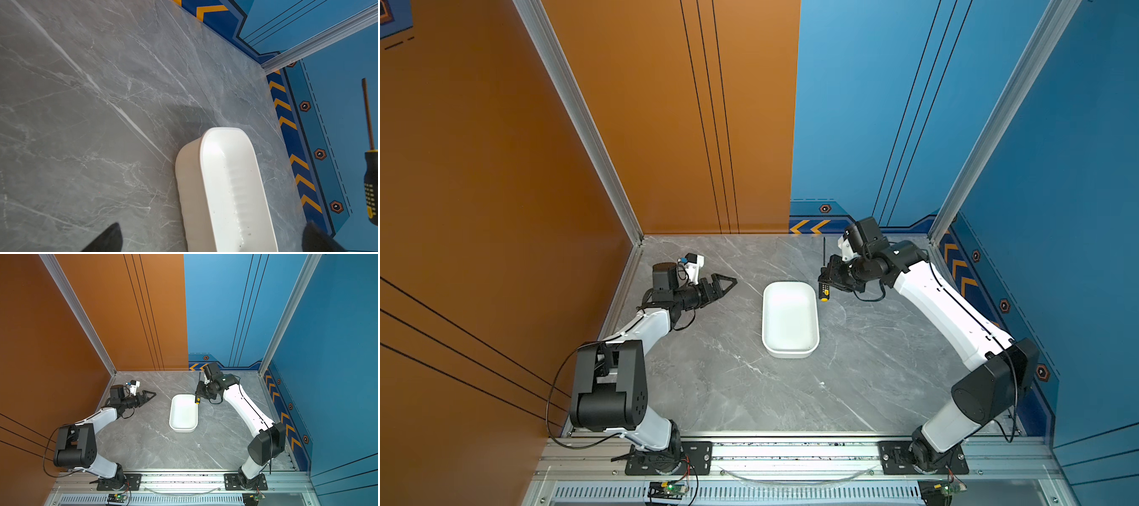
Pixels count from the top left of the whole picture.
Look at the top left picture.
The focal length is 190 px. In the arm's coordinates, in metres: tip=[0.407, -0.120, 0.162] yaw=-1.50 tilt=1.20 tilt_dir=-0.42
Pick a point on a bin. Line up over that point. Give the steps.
Bin: pixel (231, 194)
Spot straight below the gripper: (89, 236)
Gap right in the image ≈ 0.239 m
Gap up in the image ≈ 0.067 m
Image right, in the arm's axes = (cos(yaw), sin(yaw)) = (cos(-1.50), sin(-1.50)) = (0.071, -0.997)
Image up, in the arm's axes = (-sin(yaw), cos(yaw)) = (0.997, 0.071)
Move = gap right × image right + gap up × image up = 0.239 × (0.071, -0.997) + 0.067 × (0.997, 0.071) = (0.084, -0.234) m
Goal = tip + move = (0.407, -0.120) + (0.084, -0.234) = (0.491, -0.354) m
Length of the move = √(0.084² + (-0.234)²) = 0.249 m
Lined up before moving (within 0.02 m)? 0.249 ≥ 0.02, so no
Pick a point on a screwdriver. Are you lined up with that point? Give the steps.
Screwdriver: pixel (376, 191)
Spot straight below the gripper: (89, 236)
Gap right in the image ≈ 0.254 m
Gap up in the image ≈ 0.046 m
Image right, in the arm's axes = (cos(yaw), sin(yaw)) = (cos(-1.50), sin(-1.50)) = (0.071, -0.997)
Image up, in the arm's axes = (-sin(yaw), cos(yaw)) = (0.997, 0.071)
Move = gap right × image right + gap up × image up = 0.254 × (0.071, -0.997) + 0.046 × (0.997, 0.071) = (0.064, -0.250) m
Goal = tip + move = (0.407, -0.120) + (0.064, -0.250) = (0.471, -0.370) m
Length of the move = √(0.064² + (-0.250)²) = 0.258 m
Lined up (within 0.02 m)? 0.258 ≥ 0.02, so no
